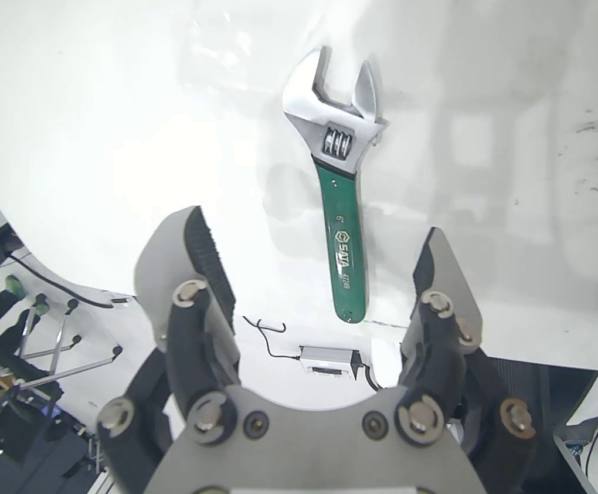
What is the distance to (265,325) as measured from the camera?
1.29 meters

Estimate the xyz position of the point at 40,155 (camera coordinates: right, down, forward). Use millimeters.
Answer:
(-185, -64, 195)

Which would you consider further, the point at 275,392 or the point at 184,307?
the point at 275,392

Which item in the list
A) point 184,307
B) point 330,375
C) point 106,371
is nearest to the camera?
point 184,307

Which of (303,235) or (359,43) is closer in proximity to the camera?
(359,43)

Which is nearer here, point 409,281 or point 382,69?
point 382,69

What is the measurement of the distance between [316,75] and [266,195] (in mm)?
67

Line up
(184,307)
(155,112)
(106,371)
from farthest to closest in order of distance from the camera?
(106,371)
(155,112)
(184,307)

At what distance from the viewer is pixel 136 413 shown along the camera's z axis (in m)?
0.07

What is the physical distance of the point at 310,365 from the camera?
4.170ft

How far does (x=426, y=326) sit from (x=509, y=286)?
93 millimetres

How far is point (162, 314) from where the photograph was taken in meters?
0.09

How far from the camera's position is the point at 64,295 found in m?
1.89

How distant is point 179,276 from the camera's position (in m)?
0.10

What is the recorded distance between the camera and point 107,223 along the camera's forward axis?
215 millimetres

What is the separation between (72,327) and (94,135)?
2.61 m

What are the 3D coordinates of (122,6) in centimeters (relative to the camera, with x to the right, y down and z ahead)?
(-8.2, -11.0, 11.9)

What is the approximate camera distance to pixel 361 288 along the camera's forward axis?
166 millimetres

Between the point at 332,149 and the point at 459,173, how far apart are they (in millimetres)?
58

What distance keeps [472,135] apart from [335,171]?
2.35 inches

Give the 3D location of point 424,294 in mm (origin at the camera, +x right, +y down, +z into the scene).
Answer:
(44, 17, 96)

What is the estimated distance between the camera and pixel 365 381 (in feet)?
4.34

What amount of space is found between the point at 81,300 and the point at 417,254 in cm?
218.9
